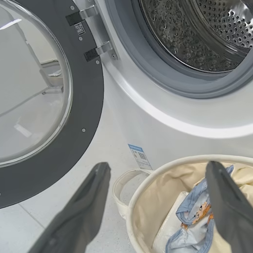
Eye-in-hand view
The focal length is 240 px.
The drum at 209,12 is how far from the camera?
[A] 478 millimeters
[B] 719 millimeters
B

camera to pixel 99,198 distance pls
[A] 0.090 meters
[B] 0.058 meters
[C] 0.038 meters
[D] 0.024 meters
A

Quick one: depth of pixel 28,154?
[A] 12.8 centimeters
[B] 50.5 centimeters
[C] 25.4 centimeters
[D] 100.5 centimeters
B

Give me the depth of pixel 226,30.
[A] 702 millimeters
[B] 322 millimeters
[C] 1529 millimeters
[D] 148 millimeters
A

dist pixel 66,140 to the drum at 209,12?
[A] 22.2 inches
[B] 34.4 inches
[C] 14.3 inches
A

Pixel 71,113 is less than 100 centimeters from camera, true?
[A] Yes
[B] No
A

